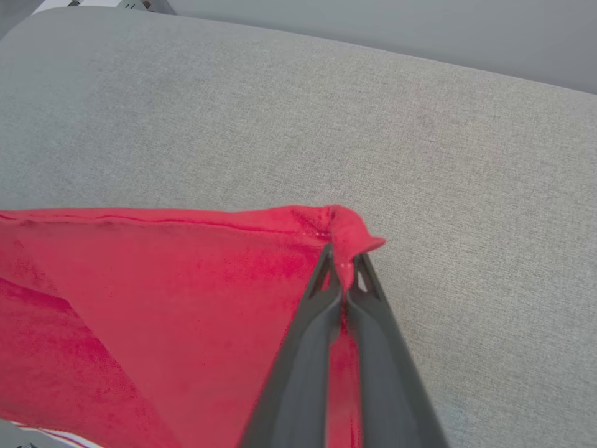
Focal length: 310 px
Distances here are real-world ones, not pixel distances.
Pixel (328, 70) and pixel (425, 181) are 167 mm apart.
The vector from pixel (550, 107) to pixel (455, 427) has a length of 296 mm.
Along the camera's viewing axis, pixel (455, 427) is 207 mm out.
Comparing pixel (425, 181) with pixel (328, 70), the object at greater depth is pixel (328, 70).
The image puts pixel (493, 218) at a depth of 239 mm.
